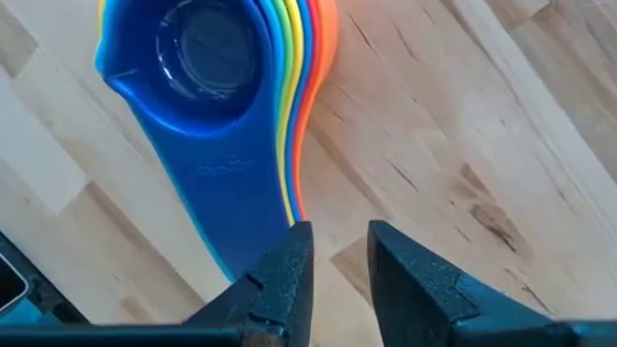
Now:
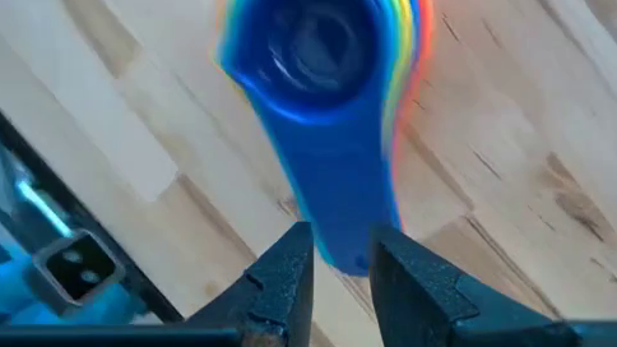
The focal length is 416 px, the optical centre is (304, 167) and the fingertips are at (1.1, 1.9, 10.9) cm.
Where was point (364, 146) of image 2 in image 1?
[255, 163]
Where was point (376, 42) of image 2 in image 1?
[261, 50]
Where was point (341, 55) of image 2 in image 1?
[235, 62]
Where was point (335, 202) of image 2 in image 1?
[233, 220]
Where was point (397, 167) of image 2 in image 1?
[299, 183]
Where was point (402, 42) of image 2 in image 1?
[291, 51]
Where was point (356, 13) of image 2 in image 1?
[240, 17]
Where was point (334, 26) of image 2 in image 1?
[224, 30]
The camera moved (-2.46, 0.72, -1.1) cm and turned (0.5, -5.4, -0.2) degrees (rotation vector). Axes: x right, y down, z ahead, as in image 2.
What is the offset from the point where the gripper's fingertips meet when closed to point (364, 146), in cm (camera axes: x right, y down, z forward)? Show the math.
Same point in image 1: (255, 163)
Lens distortion: small
Corrected for the turn = (255, 163) rotated by (-0.5, 5.4, 0.2) degrees = (294, 167)
Shift in x = 294 - 364 = -70 px
Pixels from centre = 294 - 304 = -10 px
Depth = (focal length × move right - pixels from centre × move ahead) / shift = (416 × (-2.46) - (-10) × (-1.1)) / (-70) = (-1023.36 - 11) / (-70) = -1034.36 / (-70) = 14.8 cm
Right of the camera = (x - centre x) × depth / focal length = (364 - 304) × 14.8 / 416 = 2.1 cm
Down from the camera = (y - centre y) × depth / focal length = (146 - 167) × 14.8 / 416 = -0.7 cm
From the fingertips = (right, down, depth) - fingertips = (2.1, -0.7, 14.8) - (1.1, 1.9, 10.9) = (1.0, -2.6, 3.9) cm
Between the fingers? no
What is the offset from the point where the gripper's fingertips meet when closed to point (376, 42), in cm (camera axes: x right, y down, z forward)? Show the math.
Same point in image 1: (261, 50)
Lens distortion: small
Corrected for the turn = (261, 50) rotated by (-0.5, 5.4, 0.2) degrees = (301, 54)
Shift in x = 301 - 376 = -75 px
Pixels from centre = 301 - 304 = -3 px
Depth = (focal length × move right - pixels from centre × move ahead) / shift = (416 × (-2.46) - (-3) × (-1.1)) / (-75) = (-1023.36 - 3.3) / (-75) = -1026.66 / (-75) = 13.7 cm
Right of the camera = (x - centre x) × depth / focal length = (376 - 304) × 13.7 / 416 = 2.4 cm
Down from the camera = (y - centre y) × depth / focal length = (42 - 167) × 13.7 / 416 = -4.1 cm
From the fingertips = (right, down, depth) - fingertips = (2.4, -4.1, 13.7) - (1.1, 1.9, 10.9) = (1.3, -6.0, 2.8) cm
Between the fingers? no
